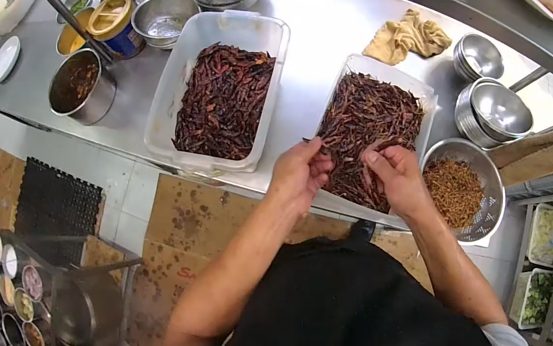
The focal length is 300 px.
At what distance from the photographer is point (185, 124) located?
636 millimetres

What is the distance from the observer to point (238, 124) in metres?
0.631

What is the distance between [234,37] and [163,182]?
1.236 m

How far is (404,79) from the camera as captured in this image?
682 millimetres

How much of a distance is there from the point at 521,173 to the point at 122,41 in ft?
3.624

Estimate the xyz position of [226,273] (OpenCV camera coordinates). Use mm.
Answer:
(-74, 140, 400)

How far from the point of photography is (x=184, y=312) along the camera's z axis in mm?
379

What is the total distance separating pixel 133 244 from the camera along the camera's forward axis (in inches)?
63.82

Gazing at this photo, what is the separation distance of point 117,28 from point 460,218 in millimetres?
1021

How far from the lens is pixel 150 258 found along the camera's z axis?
1.597m

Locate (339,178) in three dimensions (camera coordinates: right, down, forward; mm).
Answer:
(143, 12, 668)

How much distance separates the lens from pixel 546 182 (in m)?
1.106

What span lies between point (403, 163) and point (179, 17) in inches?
28.22

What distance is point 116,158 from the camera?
5.564 feet

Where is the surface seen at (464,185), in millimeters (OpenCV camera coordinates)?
(467, 30, 635)

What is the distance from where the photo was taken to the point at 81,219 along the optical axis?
1715 millimetres

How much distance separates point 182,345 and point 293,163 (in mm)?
330
